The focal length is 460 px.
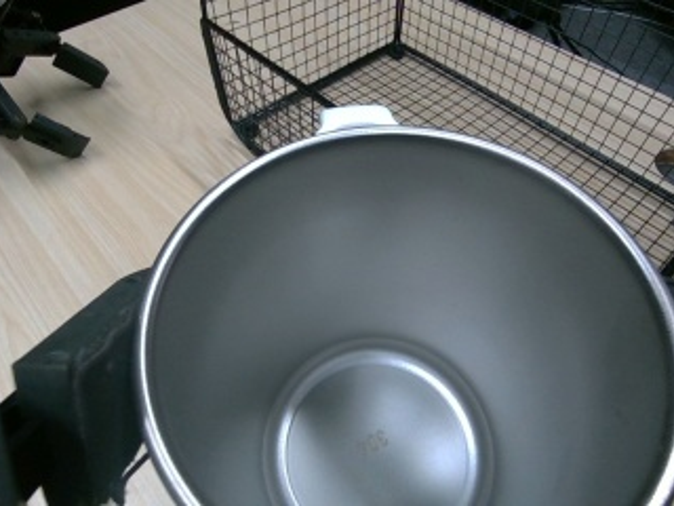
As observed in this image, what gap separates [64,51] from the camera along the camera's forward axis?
0.400 metres

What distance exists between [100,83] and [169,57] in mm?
72

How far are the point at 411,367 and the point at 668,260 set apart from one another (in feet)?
0.934

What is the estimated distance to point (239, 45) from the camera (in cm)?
28.8

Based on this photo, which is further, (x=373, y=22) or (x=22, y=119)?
(x=373, y=22)

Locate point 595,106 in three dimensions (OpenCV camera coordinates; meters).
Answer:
(0.232, -0.131, 0.402)

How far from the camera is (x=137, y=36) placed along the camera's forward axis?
1.586 ft

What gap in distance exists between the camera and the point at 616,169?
0.351 meters

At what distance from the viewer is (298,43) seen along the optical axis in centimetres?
47.0

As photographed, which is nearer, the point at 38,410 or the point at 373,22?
the point at 38,410

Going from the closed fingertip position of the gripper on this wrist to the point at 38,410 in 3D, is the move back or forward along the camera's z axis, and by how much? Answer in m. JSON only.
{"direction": "back", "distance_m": 0.054}

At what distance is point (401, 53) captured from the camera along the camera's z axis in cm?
45.4

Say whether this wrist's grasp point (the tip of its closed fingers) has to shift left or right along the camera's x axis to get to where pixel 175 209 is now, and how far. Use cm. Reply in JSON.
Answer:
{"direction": "left", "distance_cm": 13.1}

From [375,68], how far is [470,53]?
10.1 cm

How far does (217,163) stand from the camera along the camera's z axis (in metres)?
0.370

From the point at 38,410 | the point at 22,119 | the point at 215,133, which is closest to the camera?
the point at 38,410

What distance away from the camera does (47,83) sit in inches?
17.22

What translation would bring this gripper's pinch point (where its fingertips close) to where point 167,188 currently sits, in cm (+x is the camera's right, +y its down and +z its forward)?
(-14.2, -5.6, 24.2)

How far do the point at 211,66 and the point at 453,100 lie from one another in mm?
211

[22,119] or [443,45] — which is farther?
[443,45]

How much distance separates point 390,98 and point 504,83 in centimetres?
11.1

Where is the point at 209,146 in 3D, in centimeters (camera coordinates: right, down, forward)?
(-10.5, -8.8, 38.2)

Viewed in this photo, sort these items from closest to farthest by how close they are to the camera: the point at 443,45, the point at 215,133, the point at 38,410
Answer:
the point at 38,410 < the point at 215,133 < the point at 443,45

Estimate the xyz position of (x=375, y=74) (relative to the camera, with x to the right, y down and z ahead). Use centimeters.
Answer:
(3.8, -17.0, 43.7)

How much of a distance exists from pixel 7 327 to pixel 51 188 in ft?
0.392

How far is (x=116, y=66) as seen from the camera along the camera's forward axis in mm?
452

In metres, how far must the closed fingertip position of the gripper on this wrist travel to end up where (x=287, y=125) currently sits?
0.307
